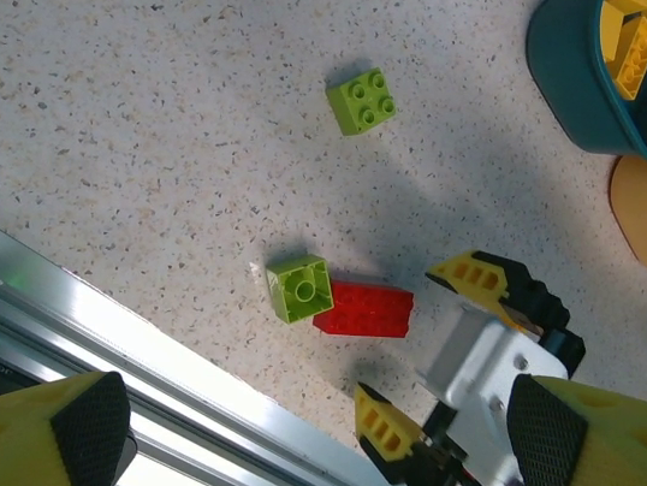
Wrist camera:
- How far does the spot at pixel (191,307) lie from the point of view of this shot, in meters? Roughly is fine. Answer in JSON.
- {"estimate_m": 0.27}
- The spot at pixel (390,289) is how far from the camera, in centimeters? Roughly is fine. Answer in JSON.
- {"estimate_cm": 31}
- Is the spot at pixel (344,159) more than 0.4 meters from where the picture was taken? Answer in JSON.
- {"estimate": false}
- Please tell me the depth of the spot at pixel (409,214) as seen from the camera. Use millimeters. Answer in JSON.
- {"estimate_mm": 335}
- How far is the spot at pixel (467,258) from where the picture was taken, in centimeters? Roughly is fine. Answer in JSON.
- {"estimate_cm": 29}
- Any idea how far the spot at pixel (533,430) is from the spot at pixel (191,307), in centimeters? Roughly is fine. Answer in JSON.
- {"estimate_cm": 21}
